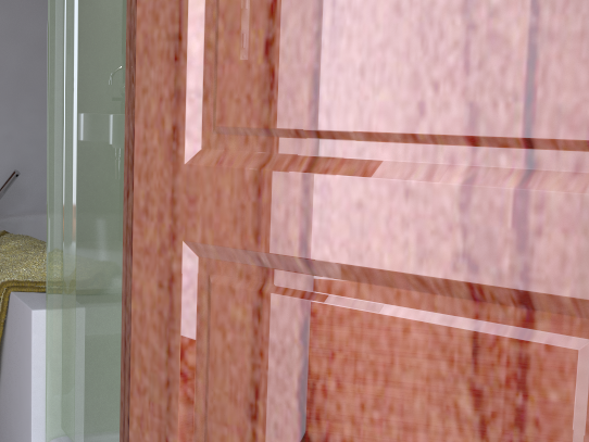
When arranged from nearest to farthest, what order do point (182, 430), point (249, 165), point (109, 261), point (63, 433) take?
point (249, 165)
point (182, 430)
point (109, 261)
point (63, 433)

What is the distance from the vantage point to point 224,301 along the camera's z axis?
1086mm

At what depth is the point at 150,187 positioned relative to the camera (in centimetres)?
114

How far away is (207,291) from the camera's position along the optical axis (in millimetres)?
1107

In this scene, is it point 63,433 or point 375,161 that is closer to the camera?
point 375,161

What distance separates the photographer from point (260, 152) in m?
1.05

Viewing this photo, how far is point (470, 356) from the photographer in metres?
0.91

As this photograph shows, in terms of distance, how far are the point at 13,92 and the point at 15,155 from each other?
25 cm

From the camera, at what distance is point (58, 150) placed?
2019 mm

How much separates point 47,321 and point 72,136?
41cm

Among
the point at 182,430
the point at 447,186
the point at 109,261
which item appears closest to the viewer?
the point at 447,186

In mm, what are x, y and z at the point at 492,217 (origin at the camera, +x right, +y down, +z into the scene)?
(177, -3, 881)

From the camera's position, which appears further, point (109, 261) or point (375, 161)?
point (109, 261)

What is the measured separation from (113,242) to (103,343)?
205 mm

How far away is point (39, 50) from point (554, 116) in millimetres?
3188

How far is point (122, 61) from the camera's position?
5.44ft

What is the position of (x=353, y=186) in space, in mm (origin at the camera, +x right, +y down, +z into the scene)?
(58, -34, 968)

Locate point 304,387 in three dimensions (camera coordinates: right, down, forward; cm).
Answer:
(1, 18, 103)

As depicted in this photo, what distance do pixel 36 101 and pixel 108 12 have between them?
2.14m

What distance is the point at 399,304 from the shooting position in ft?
3.13

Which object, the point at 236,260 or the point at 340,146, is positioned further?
the point at 236,260

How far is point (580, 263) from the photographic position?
836 millimetres

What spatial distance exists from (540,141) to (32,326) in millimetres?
1463
